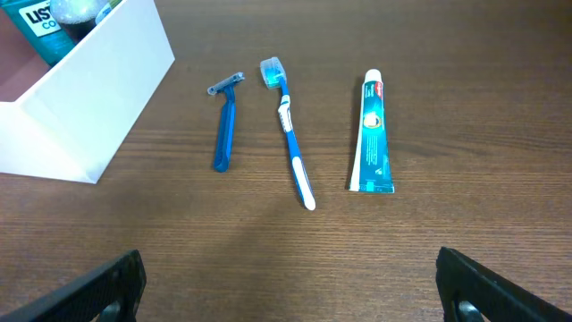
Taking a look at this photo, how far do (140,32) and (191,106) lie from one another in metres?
0.088

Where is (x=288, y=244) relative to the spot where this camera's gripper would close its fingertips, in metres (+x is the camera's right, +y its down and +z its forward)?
(0.004, 0.029, 0.125)

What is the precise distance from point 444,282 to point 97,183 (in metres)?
0.278

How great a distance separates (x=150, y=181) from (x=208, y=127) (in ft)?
0.255

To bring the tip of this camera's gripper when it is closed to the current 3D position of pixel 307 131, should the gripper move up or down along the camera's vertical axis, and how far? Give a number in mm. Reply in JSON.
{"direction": "up", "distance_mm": 64}

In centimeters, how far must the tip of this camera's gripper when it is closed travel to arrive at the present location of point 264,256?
12.7

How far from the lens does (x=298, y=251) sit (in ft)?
0.710

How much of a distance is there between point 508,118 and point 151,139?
1.184 feet

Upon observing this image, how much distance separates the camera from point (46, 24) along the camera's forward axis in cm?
25.9

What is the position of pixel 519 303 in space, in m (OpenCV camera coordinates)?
(0.051, 0.031, 0.062)

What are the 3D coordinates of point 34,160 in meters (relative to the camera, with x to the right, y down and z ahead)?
(-0.209, 0.001, 0.241)

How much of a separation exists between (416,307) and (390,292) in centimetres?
1.8

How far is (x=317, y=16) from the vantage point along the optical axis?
0.431 metres

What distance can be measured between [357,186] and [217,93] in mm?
189

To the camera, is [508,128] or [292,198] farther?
[508,128]

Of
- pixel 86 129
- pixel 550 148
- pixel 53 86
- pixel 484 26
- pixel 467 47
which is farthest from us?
pixel 484 26

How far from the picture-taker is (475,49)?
1.198ft

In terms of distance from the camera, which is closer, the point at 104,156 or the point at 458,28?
the point at 104,156

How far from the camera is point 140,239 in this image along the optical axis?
227 millimetres

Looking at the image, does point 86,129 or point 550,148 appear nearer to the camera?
point 86,129

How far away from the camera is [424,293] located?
19.5 centimetres

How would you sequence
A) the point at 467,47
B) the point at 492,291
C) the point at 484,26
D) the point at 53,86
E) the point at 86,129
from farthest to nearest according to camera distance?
the point at 484,26 > the point at 467,47 > the point at 86,129 > the point at 53,86 > the point at 492,291

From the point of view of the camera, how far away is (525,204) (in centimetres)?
23.2

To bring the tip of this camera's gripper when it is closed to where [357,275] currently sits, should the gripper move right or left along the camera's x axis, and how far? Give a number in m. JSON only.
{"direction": "right", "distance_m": 0.052}

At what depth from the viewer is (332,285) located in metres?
0.201

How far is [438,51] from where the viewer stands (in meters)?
0.366

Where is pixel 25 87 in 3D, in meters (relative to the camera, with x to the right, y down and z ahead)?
(-0.313, -0.088, 0.348)
